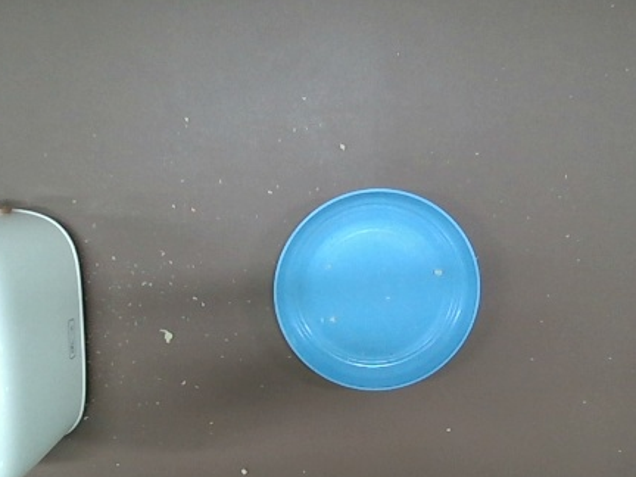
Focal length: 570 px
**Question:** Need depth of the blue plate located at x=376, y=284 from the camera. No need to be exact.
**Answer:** That's 22 inches.

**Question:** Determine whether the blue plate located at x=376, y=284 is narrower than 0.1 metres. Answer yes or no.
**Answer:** no

